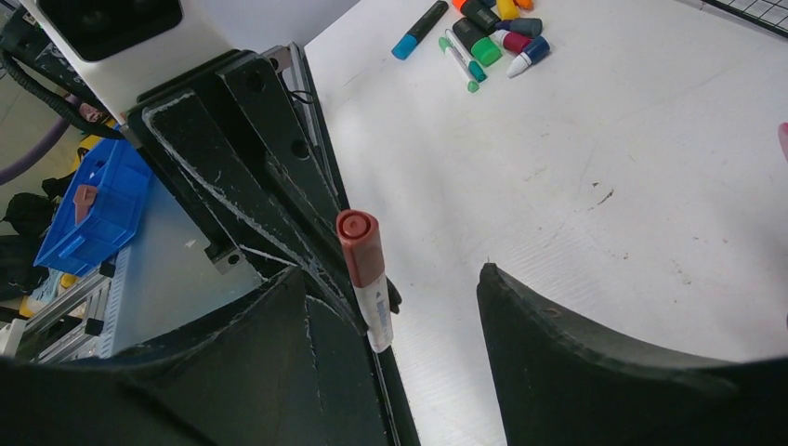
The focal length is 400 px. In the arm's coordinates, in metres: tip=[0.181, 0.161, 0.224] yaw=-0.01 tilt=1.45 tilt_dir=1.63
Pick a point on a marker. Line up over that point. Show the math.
Marker: at (357, 223)
Spot straight below the gripper: (535, 375)
Gap right in the image ~ 0.011 m (measured parallel to the ground, though from here the point appears left of the landing spot)
Gap up in the image ~ -0.003 m
Image right, in the arm's axes = (cos(yaw), sin(yaw)) = (cos(-0.01), sin(-0.01)) = (1.000, -0.010)
Image up, in the arm's axes = (-sin(yaw), cos(yaw)) = (0.010, 1.000)
Move = gap right * image right + gap up * image up = 0.011 * (1.000, -0.010) + (-0.003) * (0.010, 1.000) = (0.011, -0.003) m
New position = tip + move = (0.181, 0.161) + (0.011, -0.003) = (0.192, 0.158) m
Distance to move = sqrt(0.011**2 + (-0.003)**2) = 0.011 m
Lined up before the move (within 0.02 m)? 0.011 < 0.02, so yes
